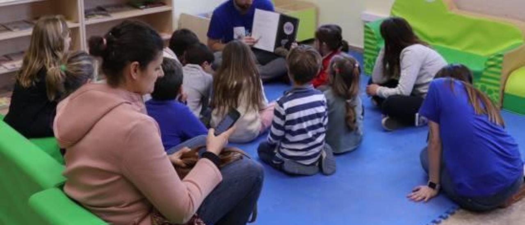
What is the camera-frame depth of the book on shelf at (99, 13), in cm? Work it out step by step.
Opposite edges: (84, 16), (110, 14)
Physical size across the view ~ 20.6 cm
Size in pixels = sqrt((110 - 84)**2 + (16 - 14)**2) = 26 px
Focal length ~ 630 px
Distance from the camera = focal length * physical size / size in pixels = 630 * 20.6 / 26 = 499.2 cm
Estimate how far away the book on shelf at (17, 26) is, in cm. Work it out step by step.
Opposite edges: (2, 26), (34, 22)
Physical size across the view ~ 23.2 cm
Size in pixels = sqrt((34 - 2)**2 + (26 - 22)**2) = 32 px
Distance from the camera = focal length * physical size / size in pixels = 630 * 23.2 / 32 = 456.8 cm
